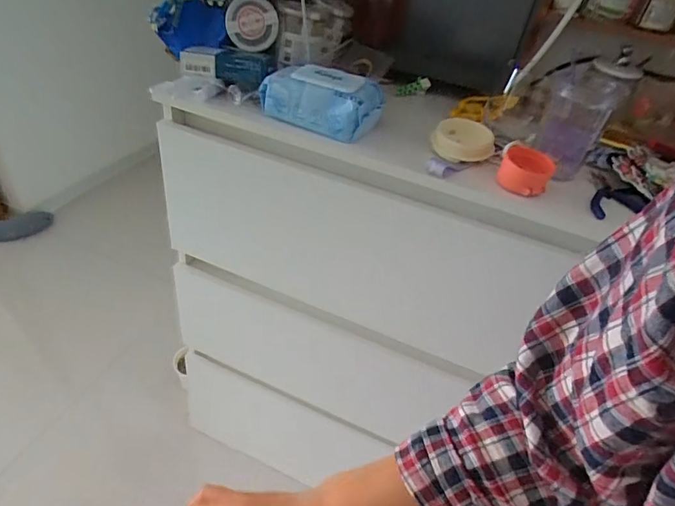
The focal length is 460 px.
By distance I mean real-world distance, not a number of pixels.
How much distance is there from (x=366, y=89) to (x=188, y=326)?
0.714 m

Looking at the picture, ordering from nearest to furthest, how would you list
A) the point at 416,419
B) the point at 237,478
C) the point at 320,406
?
the point at 416,419, the point at 320,406, the point at 237,478

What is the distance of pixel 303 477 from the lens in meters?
1.183

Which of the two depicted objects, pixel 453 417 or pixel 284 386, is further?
pixel 284 386

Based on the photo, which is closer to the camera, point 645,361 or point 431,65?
point 645,361

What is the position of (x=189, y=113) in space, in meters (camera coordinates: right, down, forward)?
(-0.230, -0.217, 0.711)

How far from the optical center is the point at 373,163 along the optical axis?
65.6cm

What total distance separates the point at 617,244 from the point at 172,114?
2.127 ft

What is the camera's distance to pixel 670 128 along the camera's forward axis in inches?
29.54

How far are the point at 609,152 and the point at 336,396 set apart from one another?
27.14 inches

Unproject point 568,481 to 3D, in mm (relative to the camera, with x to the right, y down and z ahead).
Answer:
(161, 159, 328)

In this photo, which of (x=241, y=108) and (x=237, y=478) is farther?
(x=237, y=478)

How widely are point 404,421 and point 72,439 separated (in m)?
1.102

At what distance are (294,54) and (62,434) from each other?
135.6 centimetres

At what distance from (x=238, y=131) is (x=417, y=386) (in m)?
0.555

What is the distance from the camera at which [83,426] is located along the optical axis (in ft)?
4.741

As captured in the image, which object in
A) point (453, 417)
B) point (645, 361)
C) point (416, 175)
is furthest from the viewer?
point (416, 175)

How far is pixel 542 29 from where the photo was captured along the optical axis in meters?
0.786

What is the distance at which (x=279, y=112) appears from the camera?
2.240ft

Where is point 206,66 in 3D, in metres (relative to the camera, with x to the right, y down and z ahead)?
(-0.196, -0.278, 0.682)

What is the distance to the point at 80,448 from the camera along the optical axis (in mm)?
1417

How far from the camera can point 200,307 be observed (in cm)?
102.9

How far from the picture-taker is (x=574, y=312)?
334 mm
